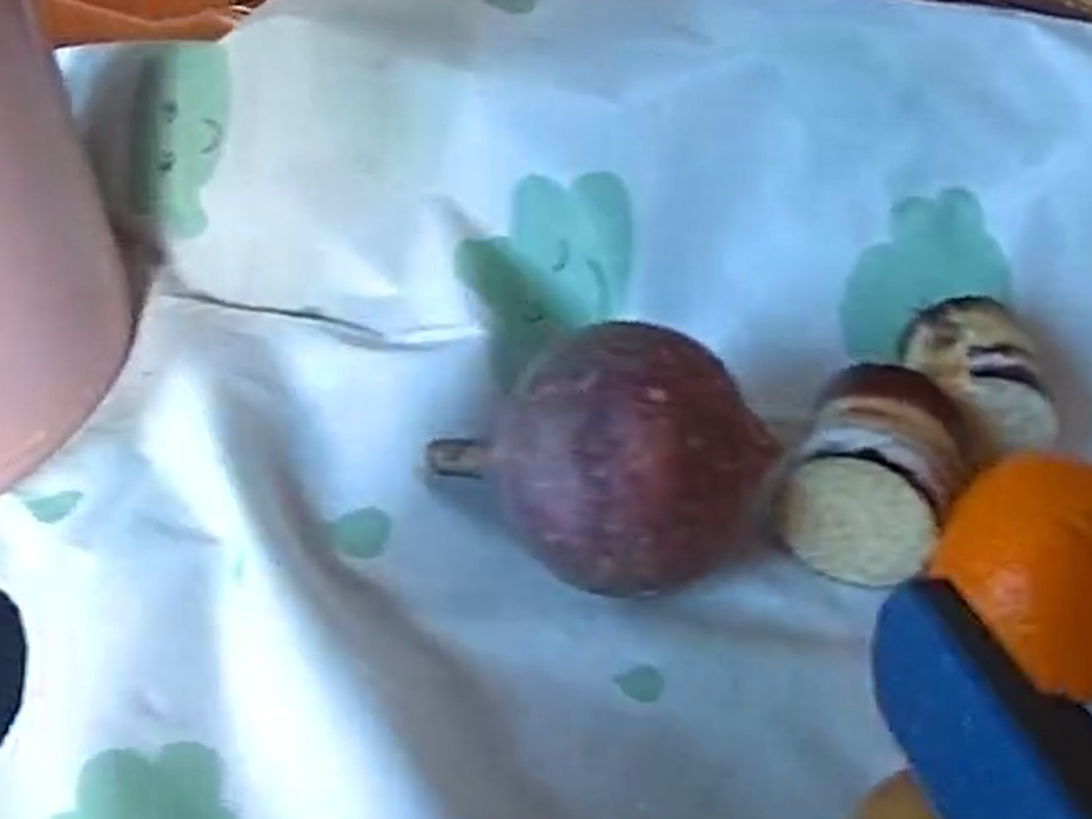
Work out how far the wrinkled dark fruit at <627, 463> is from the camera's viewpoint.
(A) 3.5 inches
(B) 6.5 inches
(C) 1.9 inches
B

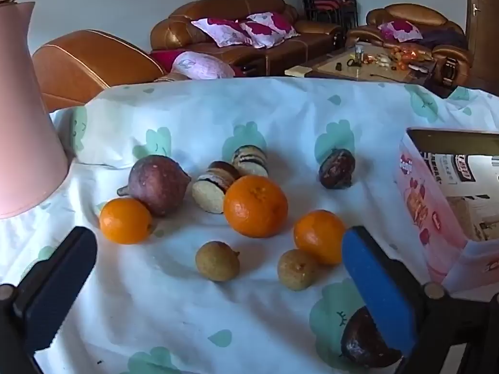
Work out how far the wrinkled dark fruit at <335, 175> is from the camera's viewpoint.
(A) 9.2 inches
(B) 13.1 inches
A

